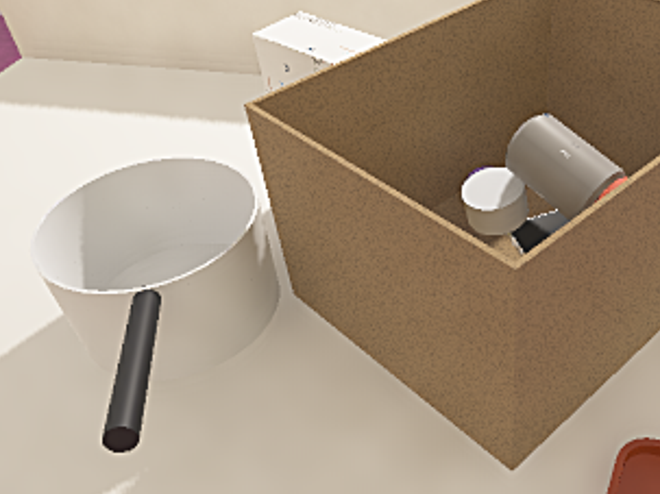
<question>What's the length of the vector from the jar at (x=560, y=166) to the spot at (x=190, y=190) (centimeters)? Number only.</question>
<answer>38.8</answer>
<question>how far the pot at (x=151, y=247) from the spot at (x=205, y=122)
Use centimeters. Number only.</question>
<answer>28.3</answer>
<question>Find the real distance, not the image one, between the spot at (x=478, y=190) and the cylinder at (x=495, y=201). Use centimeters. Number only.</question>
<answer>2.6</answer>
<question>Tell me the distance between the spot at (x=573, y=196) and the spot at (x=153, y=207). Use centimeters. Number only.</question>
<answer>44.0</answer>
